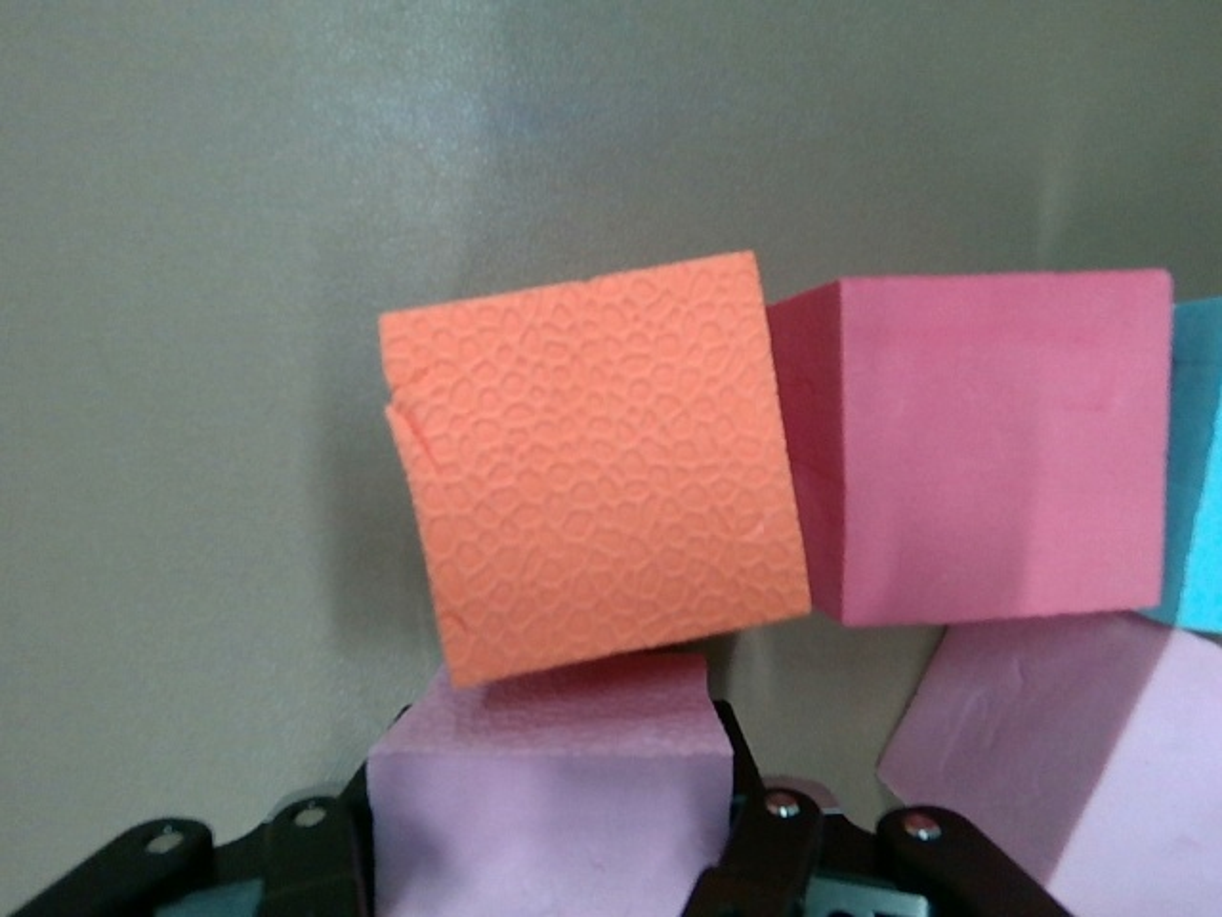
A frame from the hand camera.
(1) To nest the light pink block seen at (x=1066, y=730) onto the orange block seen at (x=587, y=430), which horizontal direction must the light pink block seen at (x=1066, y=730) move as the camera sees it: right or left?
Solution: left
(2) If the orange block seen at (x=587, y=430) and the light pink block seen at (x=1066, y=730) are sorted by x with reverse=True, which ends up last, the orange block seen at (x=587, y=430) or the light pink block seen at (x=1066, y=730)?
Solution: the orange block
